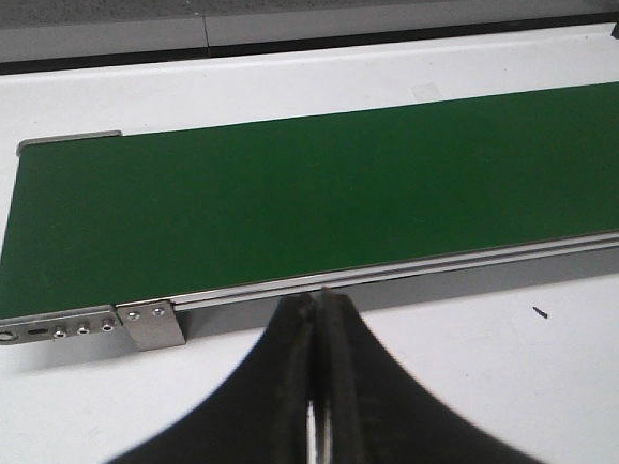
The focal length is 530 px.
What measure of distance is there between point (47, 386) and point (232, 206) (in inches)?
7.10

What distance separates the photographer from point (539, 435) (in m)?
0.37

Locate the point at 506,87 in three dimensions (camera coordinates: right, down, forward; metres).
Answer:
(0.215, -0.159, 0.575)

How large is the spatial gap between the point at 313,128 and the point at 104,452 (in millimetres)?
279

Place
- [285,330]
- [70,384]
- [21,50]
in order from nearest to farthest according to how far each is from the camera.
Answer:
[285,330]
[70,384]
[21,50]

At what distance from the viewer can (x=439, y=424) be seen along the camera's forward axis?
6.3cm

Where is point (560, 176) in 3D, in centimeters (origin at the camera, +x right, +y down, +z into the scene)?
(19.5, -4.3, 41.1)

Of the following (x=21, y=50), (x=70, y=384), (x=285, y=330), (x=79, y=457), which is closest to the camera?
(x=285, y=330)

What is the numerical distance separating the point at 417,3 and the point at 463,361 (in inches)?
15.37

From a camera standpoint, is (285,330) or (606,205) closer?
(285,330)

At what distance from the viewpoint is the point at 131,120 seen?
20.75 inches

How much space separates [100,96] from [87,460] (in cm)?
35.1

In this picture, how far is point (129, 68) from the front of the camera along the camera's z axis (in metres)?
0.57

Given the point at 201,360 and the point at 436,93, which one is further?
the point at 436,93

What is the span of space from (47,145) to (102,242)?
10.7 centimetres

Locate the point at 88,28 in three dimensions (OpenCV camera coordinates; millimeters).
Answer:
(-223, -206, 531)

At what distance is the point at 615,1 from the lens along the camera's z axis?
623 mm

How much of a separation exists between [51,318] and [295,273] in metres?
0.15

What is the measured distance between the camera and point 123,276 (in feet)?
1.15

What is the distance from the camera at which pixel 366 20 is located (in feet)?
1.92

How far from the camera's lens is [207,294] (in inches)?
13.73

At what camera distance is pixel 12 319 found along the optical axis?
1.086ft

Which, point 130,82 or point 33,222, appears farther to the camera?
point 130,82
